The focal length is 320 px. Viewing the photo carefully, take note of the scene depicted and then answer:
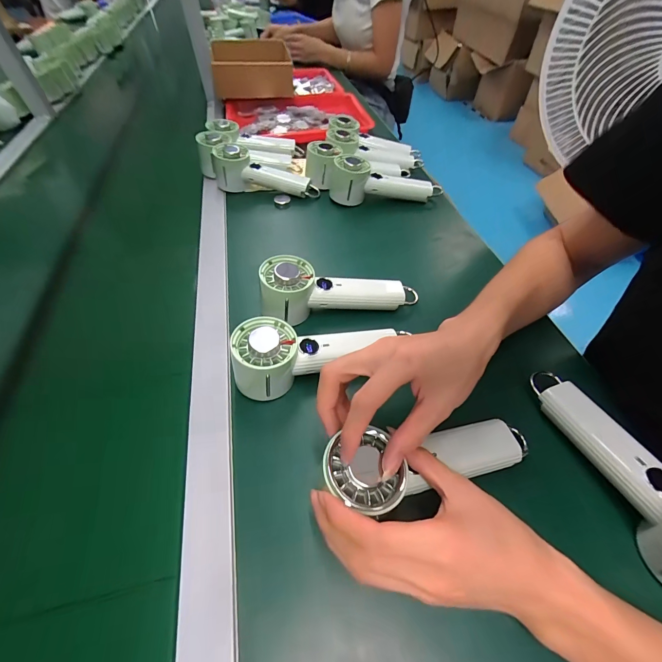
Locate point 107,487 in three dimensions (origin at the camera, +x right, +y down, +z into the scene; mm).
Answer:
(-455, 318, 657)

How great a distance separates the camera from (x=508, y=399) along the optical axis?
38.6 cm

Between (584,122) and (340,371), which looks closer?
(340,371)

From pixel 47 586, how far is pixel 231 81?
1.087 metres

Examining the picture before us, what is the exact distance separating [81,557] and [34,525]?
0.101 m

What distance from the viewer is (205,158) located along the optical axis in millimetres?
599

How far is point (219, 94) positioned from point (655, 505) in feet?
3.420

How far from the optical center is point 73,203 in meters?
1.006

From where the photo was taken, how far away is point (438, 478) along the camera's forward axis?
0.773ft

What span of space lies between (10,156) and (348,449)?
106.8cm

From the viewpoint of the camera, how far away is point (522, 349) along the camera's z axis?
1.296ft

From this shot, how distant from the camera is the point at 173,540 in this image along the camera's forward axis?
2.222 feet

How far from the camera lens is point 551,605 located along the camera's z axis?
196 millimetres

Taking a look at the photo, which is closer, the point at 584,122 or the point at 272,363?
the point at 272,363

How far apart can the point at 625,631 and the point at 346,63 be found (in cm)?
157.9

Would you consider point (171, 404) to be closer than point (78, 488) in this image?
No

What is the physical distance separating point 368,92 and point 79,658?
1549 mm

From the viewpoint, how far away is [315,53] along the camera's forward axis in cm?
120.5

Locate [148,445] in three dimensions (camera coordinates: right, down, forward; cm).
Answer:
(-40.7, 25.5, 71.9)

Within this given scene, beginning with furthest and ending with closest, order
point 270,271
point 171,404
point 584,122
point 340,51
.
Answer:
point 340,51 > point 171,404 > point 584,122 > point 270,271

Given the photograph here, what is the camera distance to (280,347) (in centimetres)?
30.6

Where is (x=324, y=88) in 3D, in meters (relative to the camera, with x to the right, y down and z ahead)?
(-0.021, -0.765, 1.019)

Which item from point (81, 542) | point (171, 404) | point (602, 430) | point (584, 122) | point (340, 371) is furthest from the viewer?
point (171, 404)
